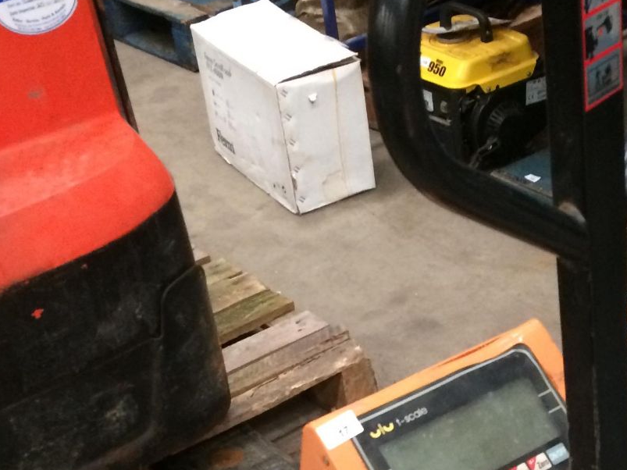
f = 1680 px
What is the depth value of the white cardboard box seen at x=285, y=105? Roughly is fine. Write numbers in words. Three hundred thirty-six centimetres.
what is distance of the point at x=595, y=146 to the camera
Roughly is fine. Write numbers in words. One hundred forty-seven centimetres.
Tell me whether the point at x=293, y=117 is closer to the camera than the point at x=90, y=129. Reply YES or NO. NO.
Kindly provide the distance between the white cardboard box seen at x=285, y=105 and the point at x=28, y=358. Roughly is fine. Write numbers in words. One hundred twenty-two centimetres.
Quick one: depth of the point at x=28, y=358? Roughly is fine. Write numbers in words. Two hundred thirty-one centimetres.
